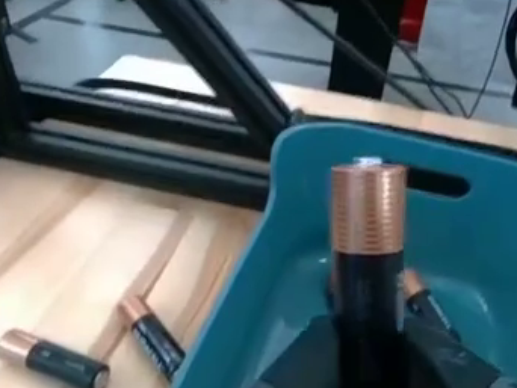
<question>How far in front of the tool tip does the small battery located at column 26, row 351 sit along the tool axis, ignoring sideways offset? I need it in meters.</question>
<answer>0.088m</answer>
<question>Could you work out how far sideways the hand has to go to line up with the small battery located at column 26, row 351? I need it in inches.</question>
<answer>left: 5.4in</answer>
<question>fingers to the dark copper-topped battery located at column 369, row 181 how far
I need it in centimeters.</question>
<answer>3.8cm</answer>
